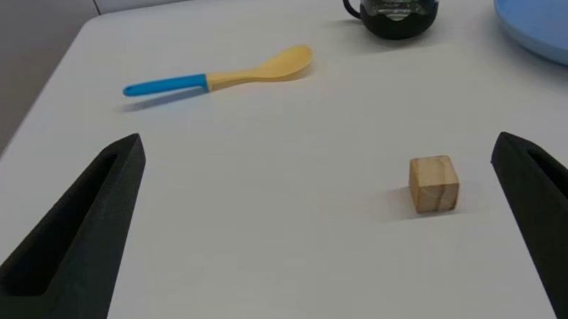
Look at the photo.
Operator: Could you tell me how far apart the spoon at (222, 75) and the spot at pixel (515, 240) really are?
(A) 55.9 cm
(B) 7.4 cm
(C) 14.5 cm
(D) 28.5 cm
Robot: D
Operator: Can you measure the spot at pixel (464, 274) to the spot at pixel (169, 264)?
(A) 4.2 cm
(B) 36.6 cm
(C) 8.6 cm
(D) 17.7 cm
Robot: D
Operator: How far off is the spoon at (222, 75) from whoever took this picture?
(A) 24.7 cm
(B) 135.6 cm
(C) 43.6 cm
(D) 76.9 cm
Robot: C
